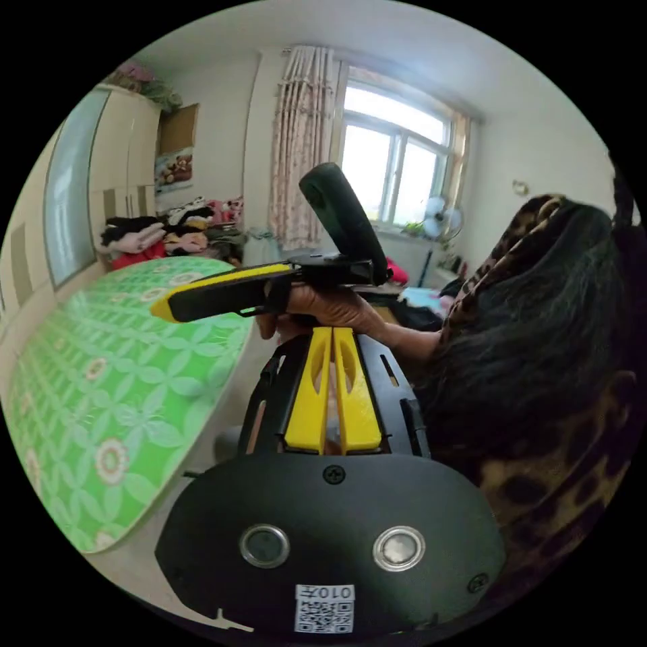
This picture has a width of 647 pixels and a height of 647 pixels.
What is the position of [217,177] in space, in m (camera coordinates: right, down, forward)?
(-1.262, -1.769, 1.534)

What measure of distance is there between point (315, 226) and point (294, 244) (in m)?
0.33

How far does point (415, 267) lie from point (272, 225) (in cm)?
208.4

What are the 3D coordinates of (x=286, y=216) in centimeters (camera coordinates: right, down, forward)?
(-41.0, -118.7, 173.4)

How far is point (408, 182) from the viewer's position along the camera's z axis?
2.13 metres

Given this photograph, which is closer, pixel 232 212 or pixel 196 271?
pixel 196 271

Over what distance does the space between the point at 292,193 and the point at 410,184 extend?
6.057 ft

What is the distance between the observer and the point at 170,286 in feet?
1.54

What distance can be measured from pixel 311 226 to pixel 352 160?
3.920ft

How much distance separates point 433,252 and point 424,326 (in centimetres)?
208.0

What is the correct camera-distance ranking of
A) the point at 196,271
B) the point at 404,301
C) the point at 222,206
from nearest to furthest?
1. the point at 196,271
2. the point at 404,301
3. the point at 222,206

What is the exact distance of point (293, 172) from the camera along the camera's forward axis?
4.938 feet

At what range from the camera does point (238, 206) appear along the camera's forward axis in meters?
1.78

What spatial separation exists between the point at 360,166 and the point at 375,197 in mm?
493

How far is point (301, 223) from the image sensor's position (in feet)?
6.16

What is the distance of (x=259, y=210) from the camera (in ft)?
5.98

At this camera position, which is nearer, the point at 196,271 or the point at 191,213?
the point at 196,271

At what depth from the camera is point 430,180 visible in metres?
2.12

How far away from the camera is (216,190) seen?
1.63 meters

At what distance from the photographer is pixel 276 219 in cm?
180.2

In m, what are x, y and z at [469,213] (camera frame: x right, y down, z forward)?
(2.190, -1.790, 2.055)

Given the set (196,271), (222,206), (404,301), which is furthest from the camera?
(222,206)
